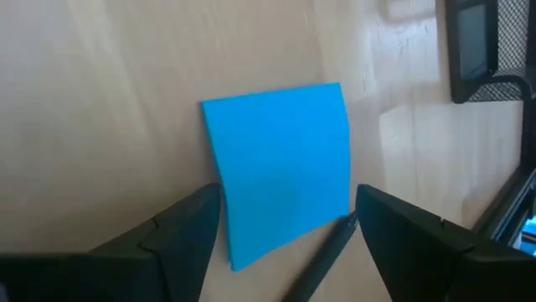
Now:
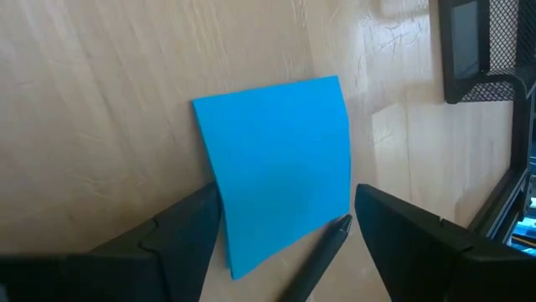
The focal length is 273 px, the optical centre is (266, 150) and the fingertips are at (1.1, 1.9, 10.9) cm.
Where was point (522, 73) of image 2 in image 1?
[529, 73]
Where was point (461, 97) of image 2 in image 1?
[468, 97]
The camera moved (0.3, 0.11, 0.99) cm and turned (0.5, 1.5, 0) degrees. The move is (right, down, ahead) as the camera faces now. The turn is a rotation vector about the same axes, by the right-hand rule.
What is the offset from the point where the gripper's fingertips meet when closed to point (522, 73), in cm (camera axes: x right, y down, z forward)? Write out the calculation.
Match in image 1: (529, 73)
Lens distortion: small
Without the rotation = (529, 73) rotated by (-0.5, -1.5, 0) degrees = (515, 77)
Disparity in x = 515 - 522 = -7 px, too small to triangulate
Depth by eye ~ 24.0 cm
Right of the camera ~ 22.8 cm
Down from the camera ~ -6.9 cm
Offset = (right, down, depth) - fingertips = (22.8, -6.9, 24.0) - (1.1, 1.9, 10.9) = (21.7, -8.8, 13.1) cm
Would the fingertips close on that exact spot? no
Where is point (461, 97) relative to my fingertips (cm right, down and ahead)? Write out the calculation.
Match in image 1: (468, 97)
Lens distortion: small
Without the rotation = (468, 97) rotated by (-0.5, -1.5, 0) degrees = (457, 100)
Disparity in x = 457 - 461 = -4 px, too small to triangulate
Depth by eye ~ 23.5 cm
Right of the camera ~ 17.1 cm
Down from the camera ~ -4.6 cm
Offset = (right, down, depth) - fingertips = (17.1, -4.6, 23.5) - (1.1, 1.9, 10.9) = (16.0, -6.5, 12.6) cm
Would the fingertips close on that exact spot? no
